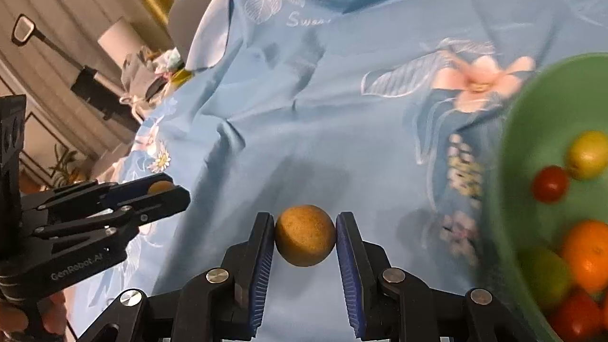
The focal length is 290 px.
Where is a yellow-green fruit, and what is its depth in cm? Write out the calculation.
Pixel: (306, 236)
Edge pixels: (305, 204), (305, 266)
Size in pixels = 266 - 204 = 62 px
Real size ≈ 2.5 cm
Depth = focal length * real size / size in pixels = 290 * 2.5 / 62 = 11.7 cm
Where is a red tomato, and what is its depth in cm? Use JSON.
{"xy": [551, 180], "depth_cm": 14.8}
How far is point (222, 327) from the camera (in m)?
0.07
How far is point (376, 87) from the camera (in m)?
0.29
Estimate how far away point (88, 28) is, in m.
1.10
